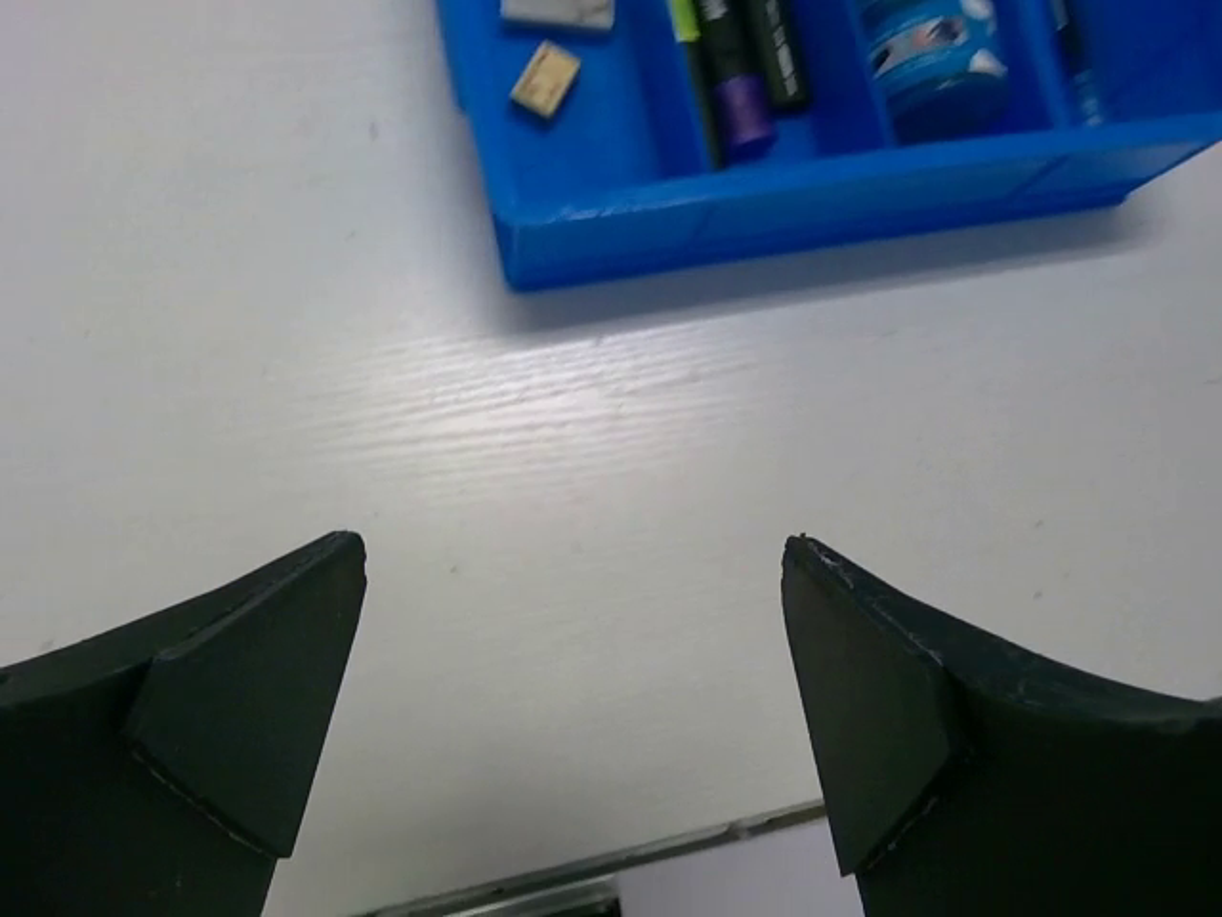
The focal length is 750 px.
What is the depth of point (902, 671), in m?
0.089
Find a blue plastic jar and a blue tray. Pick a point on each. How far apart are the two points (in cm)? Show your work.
Blue plastic jar: pixel (936, 48), depth ≈ 32.0 cm
Blue tray: pixel (625, 119), depth ≈ 36.5 cm
Difference in the image plane ≈ 13.3 cm
Depth difference = 36.5 − 32.0 = 4.5 cm
Straight-line distance = √(difference in the image plane² + depth difference²) = √(13.3² + 4.5²) = 14.0 cm
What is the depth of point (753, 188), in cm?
28.2
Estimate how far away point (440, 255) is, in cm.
35.0
